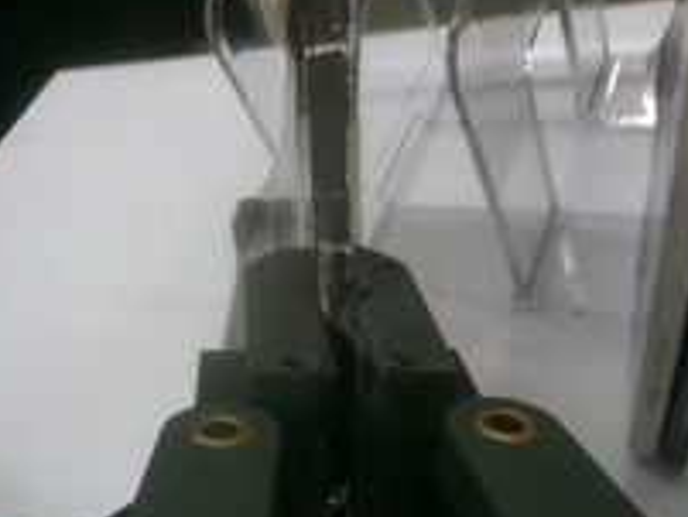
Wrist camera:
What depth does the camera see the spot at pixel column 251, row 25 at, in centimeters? 26.0
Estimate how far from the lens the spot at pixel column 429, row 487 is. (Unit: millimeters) 81
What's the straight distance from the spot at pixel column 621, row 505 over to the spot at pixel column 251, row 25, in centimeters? 22.7
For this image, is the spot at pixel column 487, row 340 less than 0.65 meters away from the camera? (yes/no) yes
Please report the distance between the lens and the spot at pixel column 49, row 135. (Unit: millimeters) 526
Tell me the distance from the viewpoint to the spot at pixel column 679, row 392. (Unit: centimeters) 20.4
